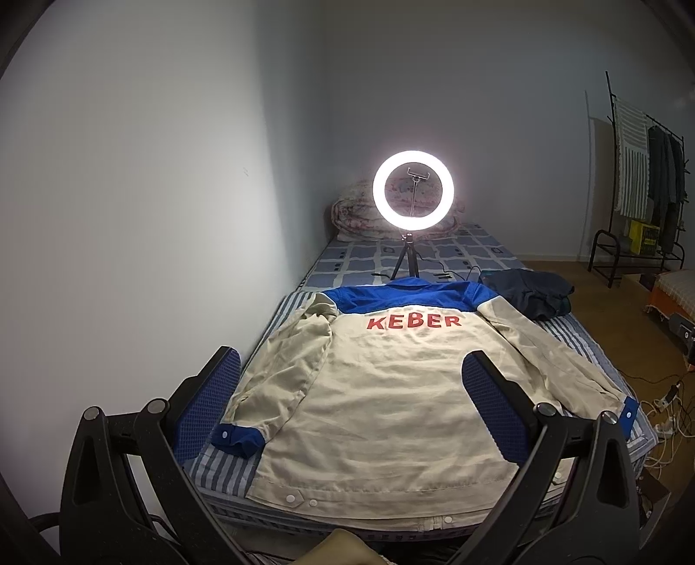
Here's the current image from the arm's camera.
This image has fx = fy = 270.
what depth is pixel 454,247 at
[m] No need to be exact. 1.35
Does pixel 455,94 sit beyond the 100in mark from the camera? nope
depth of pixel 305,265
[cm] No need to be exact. 120
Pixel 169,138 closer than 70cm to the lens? yep
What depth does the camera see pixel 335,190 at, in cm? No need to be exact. 178
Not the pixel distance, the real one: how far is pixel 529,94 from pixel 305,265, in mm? 2205
